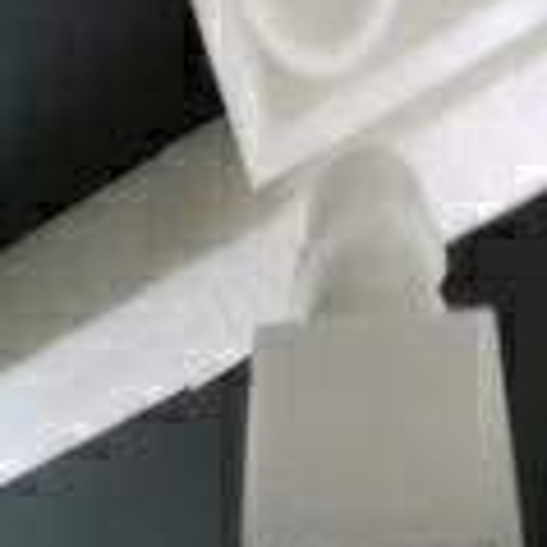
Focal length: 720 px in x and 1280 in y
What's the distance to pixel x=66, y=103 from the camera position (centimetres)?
roughly 19.2 centimetres
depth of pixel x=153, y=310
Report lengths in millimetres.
roughly 177 millimetres
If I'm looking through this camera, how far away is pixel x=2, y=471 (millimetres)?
roughly 202 millimetres
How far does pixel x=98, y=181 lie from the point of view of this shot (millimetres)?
roughly 201 millimetres
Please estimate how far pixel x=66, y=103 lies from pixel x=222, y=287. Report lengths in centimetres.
roughly 5.1 centimetres
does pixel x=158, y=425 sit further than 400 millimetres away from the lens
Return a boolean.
false
